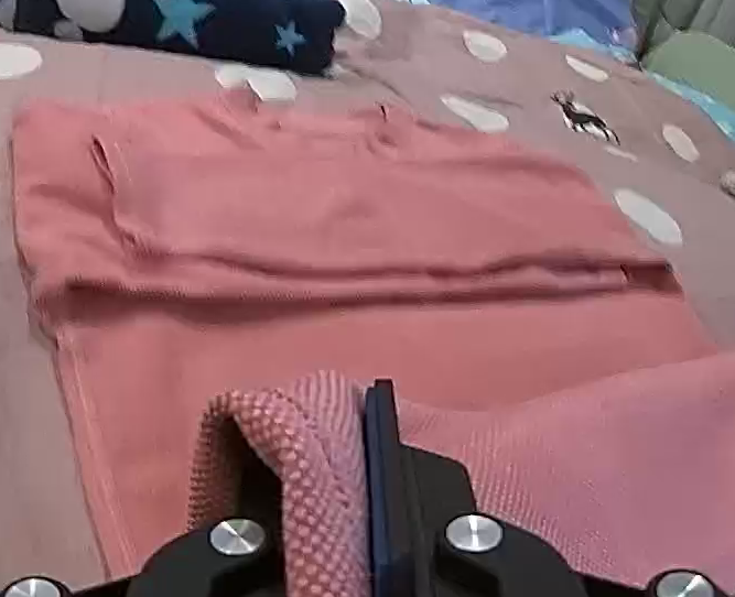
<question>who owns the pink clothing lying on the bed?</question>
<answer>i can't tell who owns it from the photo.</answer>
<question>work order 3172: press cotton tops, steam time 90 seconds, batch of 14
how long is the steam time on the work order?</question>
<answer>the steam time is 90 seconds.</answer>
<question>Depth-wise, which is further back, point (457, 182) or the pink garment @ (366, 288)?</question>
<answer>point (457, 182)</answer>
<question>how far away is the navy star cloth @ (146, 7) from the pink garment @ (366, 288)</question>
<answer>approx. 13.1 inches</answer>
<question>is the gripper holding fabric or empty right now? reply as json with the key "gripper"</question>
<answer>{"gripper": "holding fabric"}</answer>
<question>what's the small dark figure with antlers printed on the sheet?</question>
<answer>a deer</answer>
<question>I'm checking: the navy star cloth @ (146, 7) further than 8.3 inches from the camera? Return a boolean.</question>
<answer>true</answer>
